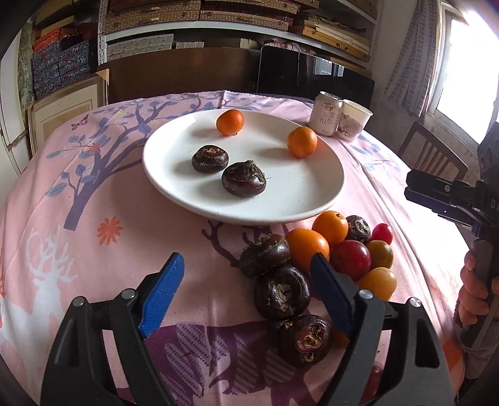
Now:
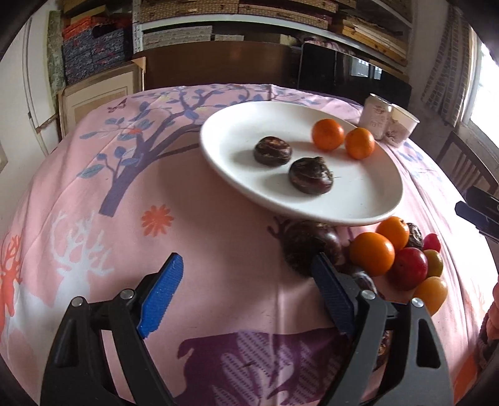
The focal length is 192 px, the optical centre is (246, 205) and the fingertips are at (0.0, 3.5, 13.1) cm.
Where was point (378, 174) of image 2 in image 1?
[319, 170]
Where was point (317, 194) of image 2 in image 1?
[250, 196]
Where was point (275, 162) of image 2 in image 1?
[212, 169]
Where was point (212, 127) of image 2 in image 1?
[155, 142]
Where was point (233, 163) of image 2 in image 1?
[174, 173]
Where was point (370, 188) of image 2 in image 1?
[311, 184]
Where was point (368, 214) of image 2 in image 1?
[302, 210]
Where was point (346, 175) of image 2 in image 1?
[285, 174]
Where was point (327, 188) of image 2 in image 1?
[258, 190]
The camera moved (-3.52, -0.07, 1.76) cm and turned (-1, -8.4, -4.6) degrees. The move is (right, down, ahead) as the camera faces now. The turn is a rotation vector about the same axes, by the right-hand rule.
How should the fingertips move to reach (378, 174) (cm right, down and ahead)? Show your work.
Same point in image 1: (319, 170)
Lens distortion: too large to triangulate
Depth by eye ≈ 21.4 cm
Right of the camera ≈ 17.9 cm
Down from the camera ≈ -4.3 cm
From the fingertips = (right, down, depth) - fingertips = (17.9, -4.3, 21.4) - (0.0, 3.5, 13.1) = (17.9, -7.8, 8.3) cm
Would closing now pinch that exact spot? no
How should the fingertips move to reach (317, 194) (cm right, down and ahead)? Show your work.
Same point in image 1: (250, 196)
Lens distortion: too large to triangulate
Depth by eye ≈ 18.1 cm
Right of the camera ≈ 7.0 cm
Down from the camera ≈ -1.1 cm
From the fingertips = (right, down, depth) - fingertips = (7.0, -1.1, 18.1) - (0.0, 3.5, 13.1) = (7.0, -4.6, 5.0) cm
Would closing now pinch that exact spot? no
